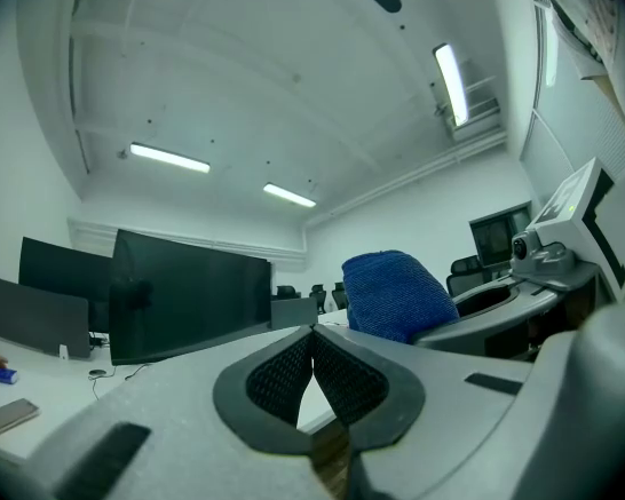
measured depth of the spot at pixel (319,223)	177in
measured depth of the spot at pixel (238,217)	145in
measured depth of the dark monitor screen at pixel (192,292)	19in
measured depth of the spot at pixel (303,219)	190in
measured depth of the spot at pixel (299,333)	4in
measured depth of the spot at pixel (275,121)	86in
